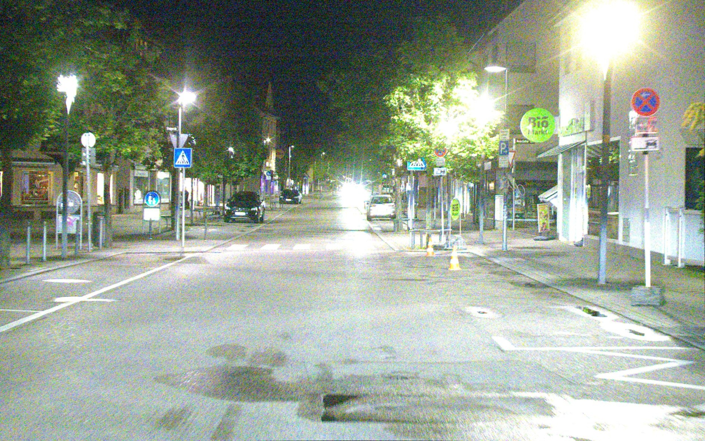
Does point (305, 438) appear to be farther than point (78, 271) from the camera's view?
No

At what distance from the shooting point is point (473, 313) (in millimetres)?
17206

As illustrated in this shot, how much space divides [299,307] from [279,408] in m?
8.64

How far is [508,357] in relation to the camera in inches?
489

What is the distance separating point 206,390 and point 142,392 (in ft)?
1.74

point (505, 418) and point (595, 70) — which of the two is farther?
point (595, 70)

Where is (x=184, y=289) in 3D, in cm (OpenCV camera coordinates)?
(-280, 124, 2123)

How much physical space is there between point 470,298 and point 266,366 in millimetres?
8478

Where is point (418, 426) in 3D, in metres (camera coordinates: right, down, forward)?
(0.47, 1.43, 8.64)

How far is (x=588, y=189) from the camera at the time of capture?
128ft

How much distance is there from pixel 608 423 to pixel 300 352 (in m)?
4.65

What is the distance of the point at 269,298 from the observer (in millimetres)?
19740

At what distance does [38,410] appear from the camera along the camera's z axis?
9160 millimetres

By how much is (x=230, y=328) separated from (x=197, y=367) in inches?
142

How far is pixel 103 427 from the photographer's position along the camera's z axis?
8578 millimetres

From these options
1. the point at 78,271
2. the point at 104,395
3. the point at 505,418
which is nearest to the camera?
the point at 505,418

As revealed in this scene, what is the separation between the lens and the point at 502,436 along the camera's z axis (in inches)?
322

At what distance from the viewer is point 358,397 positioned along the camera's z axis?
9989 millimetres

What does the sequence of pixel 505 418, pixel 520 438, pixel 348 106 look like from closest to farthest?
pixel 520 438 < pixel 505 418 < pixel 348 106

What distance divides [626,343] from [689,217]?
13699mm

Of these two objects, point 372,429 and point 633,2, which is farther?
point 633,2

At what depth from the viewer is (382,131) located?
5320 cm

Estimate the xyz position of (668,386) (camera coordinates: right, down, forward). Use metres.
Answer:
(2.67, 1.41, 10.56)
